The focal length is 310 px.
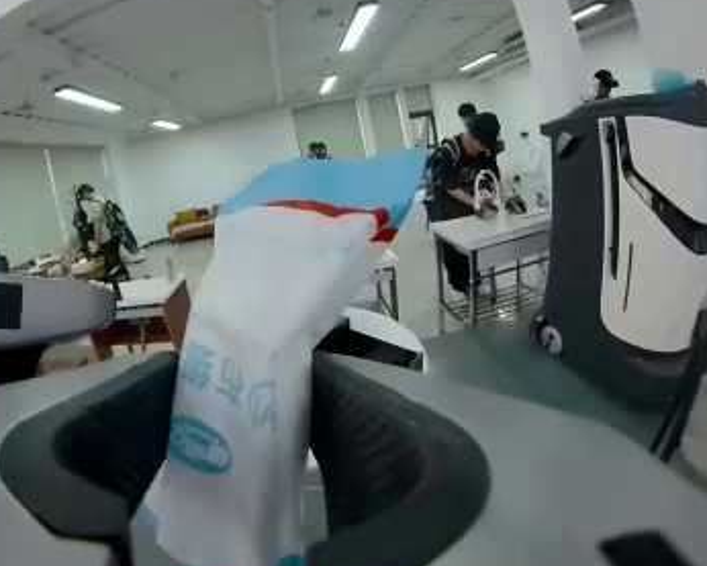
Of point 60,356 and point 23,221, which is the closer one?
point 60,356

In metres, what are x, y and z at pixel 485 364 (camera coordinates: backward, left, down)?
(-1.586, -0.639, 0.400)

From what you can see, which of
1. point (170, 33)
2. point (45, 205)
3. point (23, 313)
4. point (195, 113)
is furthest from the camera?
point (195, 113)

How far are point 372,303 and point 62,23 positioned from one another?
3206mm

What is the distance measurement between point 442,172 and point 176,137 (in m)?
5.10

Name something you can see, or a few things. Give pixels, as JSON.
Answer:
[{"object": "small white packet", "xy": [246, 370]}]

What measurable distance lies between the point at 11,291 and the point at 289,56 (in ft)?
15.67

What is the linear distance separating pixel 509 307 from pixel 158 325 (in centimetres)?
221.4

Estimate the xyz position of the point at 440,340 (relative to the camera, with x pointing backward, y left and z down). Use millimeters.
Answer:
(-1831, -478, 316)

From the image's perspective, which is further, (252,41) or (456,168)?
(252,41)

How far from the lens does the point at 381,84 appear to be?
218.92 inches

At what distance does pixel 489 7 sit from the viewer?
3305 mm

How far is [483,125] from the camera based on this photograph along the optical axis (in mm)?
1864

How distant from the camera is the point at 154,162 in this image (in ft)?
15.93

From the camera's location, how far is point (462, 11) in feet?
10.93

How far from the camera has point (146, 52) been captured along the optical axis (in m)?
2.15

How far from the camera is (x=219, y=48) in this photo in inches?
105.04

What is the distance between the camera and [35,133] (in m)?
2.67
